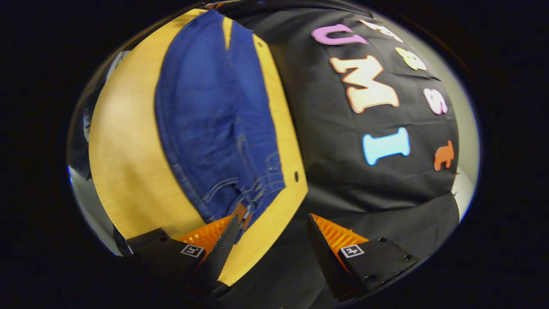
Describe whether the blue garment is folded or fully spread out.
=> The blue garment looks folded and laid flat.
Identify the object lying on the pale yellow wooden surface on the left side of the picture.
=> It is a blue denim garment with light stitching.
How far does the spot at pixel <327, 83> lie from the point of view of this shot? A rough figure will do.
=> Close to 53 cm.
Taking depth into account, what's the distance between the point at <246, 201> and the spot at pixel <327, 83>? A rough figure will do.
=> 65 cm
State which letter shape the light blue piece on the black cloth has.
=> A capital letter I with serifs
